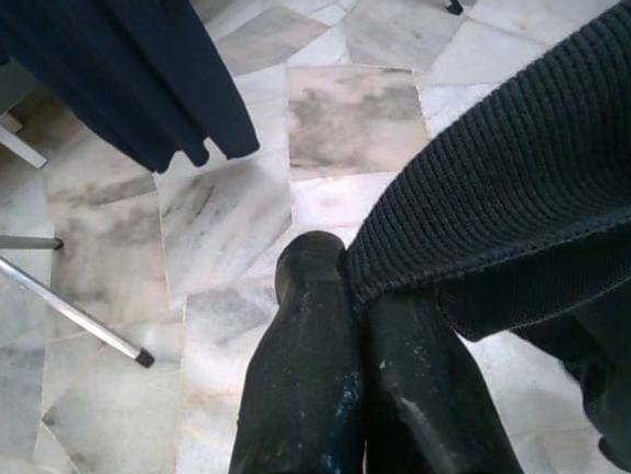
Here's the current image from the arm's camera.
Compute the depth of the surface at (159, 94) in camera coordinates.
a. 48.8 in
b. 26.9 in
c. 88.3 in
b.
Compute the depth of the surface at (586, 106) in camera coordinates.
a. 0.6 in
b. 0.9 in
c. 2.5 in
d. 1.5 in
c.
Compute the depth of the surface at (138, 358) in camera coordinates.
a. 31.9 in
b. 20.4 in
a.
